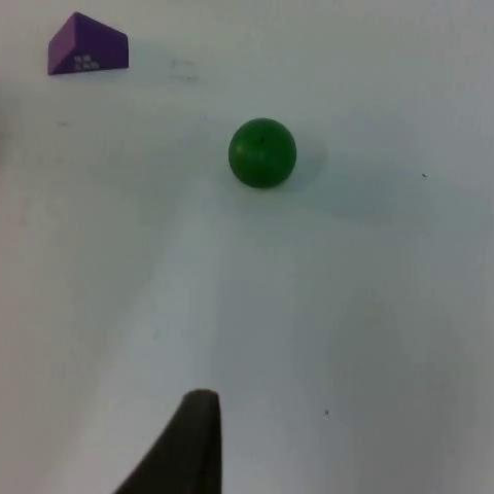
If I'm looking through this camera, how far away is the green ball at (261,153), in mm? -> The green ball at (261,153) lies at roughly 388 millimetres from the camera.
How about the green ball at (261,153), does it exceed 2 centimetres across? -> yep
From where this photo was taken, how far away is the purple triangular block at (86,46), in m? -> Looking through the camera, the purple triangular block at (86,46) is about 0.440 metres away.
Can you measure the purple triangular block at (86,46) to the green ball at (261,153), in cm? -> A straight line from the purple triangular block at (86,46) to the green ball at (261,153) would be 15.6 centimetres long.
